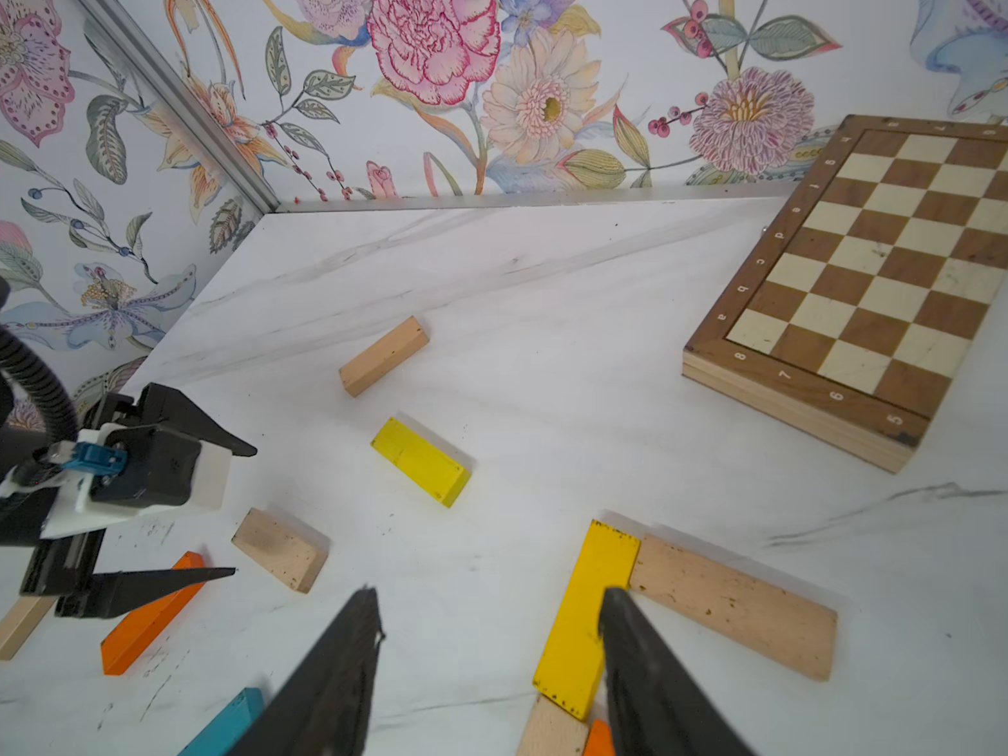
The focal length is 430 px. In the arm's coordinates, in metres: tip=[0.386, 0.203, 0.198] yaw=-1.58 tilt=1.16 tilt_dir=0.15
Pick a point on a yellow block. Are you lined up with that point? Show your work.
Yellow block: pixel (570, 669)
Going straight down, the gripper lands at: (603, 686)
Error right in the picture ≈ -0.016 m
Error up in the picture ≈ 0.007 m
Picture right, in the arm's axes = (cos(yaw), sin(yaw)) = (cos(-1.58), sin(-1.58)) = (-0.009, -1.000)
Picture up, in the arm's axes = (-sin(yaw), cos(yaw)) = (1.000, -0.009)
Move = error right * picture right + error up * picture up = -0.016 * (-0.009, -1.000) + 0.007 * (1.000, -0.009) = (0.007, 0.016) m
Target = tip + move = (0.386, 0.203) + (0.007, 0.016) = (0.393, 0.219) m
Length of the move = sqrt(0.007^2 + 0.016^2) = 0.017 m
Lined up (within 0.02 m)? 0.017 < 0.02, so yes
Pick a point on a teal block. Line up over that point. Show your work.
Teal block: pixel (248, 699)
Going straight down, the gripper lands at: (603, 686)
Error right in the picture ≈ -0.230 m
Error up in the picture ≈ -0.003 m
Picture right, in the arm's axes = (cos(yaw), sin(yaw)) = (cos(-1.58), sin(-1.58)) = (-0.009, -1.000)
Picture up, in the arm's axes = (-sin(yaw), cos(yaw)) = (1.000, -0.009)
Move = error right * picture right + error up * picture up = -0.230 * (-0.009, -1.000) + (-0.003) * (1.000, -0.009) = (-0.001, 0.230) m
Target = tip + move = (0.386, 0.203) + (-0.001, 0.230) = (0.385, 0.433) m
Length of the move = sqrt((-0.001)^2 + 0.230^2) = 0.230 m
Lined up before moving (within 0.02 m)? 0.230 >= 0.02, so no
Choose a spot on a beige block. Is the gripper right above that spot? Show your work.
Beige block: pixel (282, 551)
Going straight down, the gripper lands at: (603, 686)
Error right in the picture ≈ -0.230 m
Error up in the picture ≈ 0.084 m
Picture right, in the arm's axes = (cos(yaw), sin(yaw)) = (cos(-1.58), sin(-1.58)) = (-0.009, -1.000)
Picture up, in the arm's axes = (-sin(yaw), cos(yaw)) = (1.000, -0.009)
Move = error right * picture right + error up * picture up = -0.230 * (-0.009, -1.000) + 0.084 * (1.000, -0.009) = (0.086, 0.229) m
Target = tip + move = (0.386, 0.203) + (0.086, 0.229) = (0.472, 0.432) m
Length of the move = sqrt(0.086^2 + 0.229^2) = 0.245 m
Lined up (within 0.02 m)? 0.245 >= 0.02, so no
